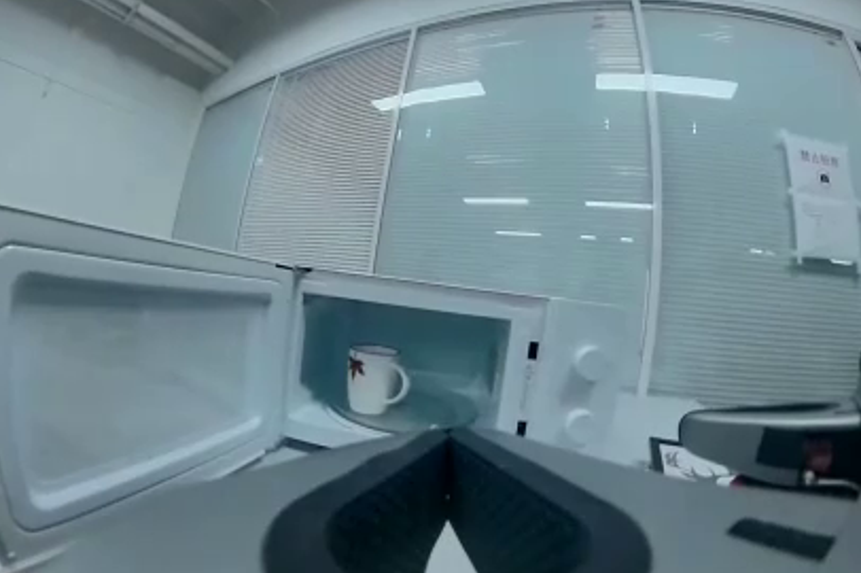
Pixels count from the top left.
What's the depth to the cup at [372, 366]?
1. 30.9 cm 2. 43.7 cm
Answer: 2.
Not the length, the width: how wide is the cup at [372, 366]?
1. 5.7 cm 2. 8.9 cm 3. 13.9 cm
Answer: 2.
